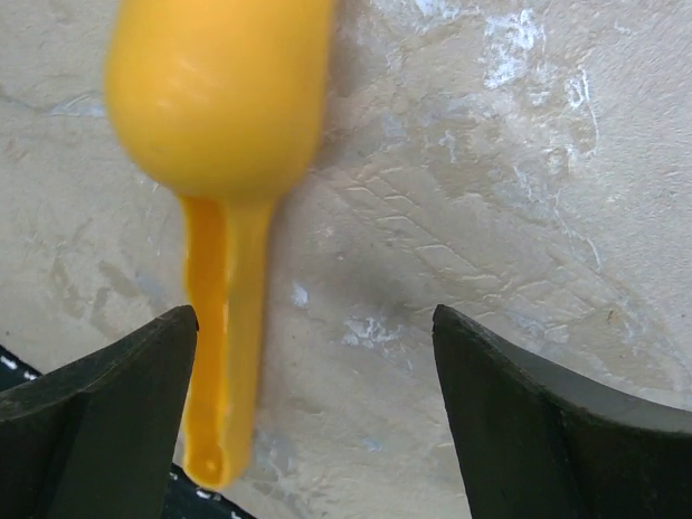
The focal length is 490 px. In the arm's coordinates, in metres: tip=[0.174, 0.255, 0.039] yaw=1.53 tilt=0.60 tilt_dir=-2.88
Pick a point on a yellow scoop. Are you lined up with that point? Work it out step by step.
Yellow scoop: at (217, 59)
Spot straight below the gripper: (328, 309)
Offset right in the picture ≈ -0.018 m
Offset up in the picture ≈ 0.079 m
Picture right, in the arm's axes = (cos(yaw), sin(yaw)) = (cos(1.53), sin(1.53)) = (0.041, 0.999)
Picture up, in the arm's axes = (-sin(yaw), cos(yaw)) = (-0.999, 0.041)
Move = offset right * picture right + offset up * picture up = -0.018 * (0.041, 0.999) + 0.079 * (-0.999, 0.041) = (-0.080, -0.015) m
Target = tip + move = (0.174, 0.255) + (-0.080, -0.015) = (0.094, 0.240) m
Distance to move = sqrt((-0.080)^2 + (-0.015)^2) = 0.081 m
Lined up (within 0.02 m)? 0.081 >= 0.02, so no
